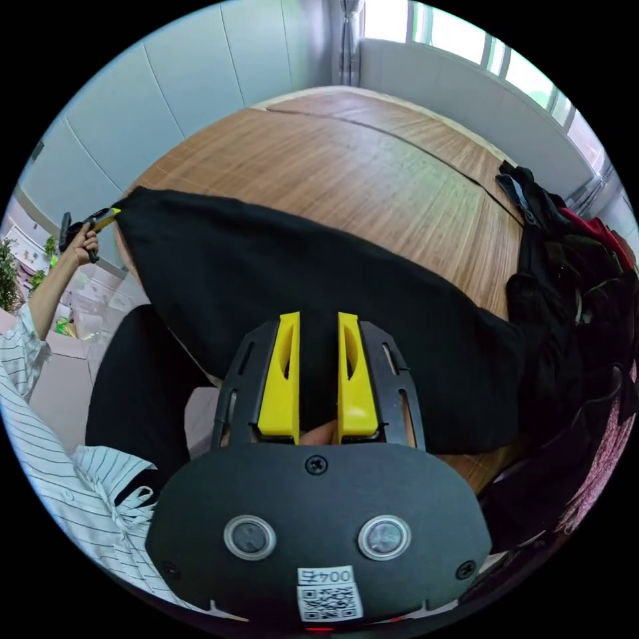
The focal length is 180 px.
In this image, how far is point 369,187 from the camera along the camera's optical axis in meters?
0.310

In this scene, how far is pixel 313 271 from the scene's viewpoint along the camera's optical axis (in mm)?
226

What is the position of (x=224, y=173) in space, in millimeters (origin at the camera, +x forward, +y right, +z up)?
(337, -242, 382)

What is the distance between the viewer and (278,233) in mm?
233

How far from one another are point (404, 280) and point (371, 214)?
0.158 metres

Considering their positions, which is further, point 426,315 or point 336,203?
point 336,203

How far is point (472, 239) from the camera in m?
0.284

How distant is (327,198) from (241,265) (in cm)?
21.2

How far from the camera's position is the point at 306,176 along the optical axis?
31.9 cm

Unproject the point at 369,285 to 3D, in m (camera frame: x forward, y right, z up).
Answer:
(0.223, 0.061, 0.049)

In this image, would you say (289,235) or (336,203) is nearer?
(289,235)

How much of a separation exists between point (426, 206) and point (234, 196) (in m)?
0.405

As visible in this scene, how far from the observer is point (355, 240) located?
23.6 cm

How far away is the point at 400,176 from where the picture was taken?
1.060 feet

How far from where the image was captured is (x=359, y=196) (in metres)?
0.303

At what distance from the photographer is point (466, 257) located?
0.274m

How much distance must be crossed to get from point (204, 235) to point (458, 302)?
390mm

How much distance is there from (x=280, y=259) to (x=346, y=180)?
257mm

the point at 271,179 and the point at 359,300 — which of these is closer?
the point at 359,300

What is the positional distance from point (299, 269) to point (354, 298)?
0.254 feet

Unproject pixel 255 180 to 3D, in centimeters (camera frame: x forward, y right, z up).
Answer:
(32.2, -14.4, 31.9)
